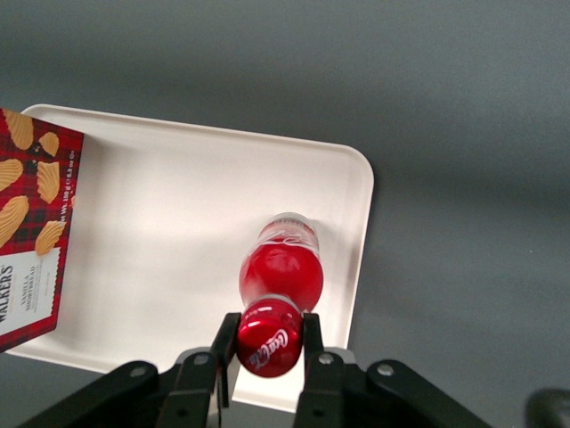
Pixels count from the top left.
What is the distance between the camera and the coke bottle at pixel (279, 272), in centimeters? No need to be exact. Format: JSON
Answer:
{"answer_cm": 18}
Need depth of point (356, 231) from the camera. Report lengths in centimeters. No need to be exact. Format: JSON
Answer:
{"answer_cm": 34}
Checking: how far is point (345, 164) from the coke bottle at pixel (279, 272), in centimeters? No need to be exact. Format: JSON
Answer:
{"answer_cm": 18}
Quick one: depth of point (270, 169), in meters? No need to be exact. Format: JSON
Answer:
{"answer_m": 0.34}
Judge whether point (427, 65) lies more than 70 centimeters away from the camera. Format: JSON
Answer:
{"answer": false}
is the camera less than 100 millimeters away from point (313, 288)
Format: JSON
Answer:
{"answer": false}
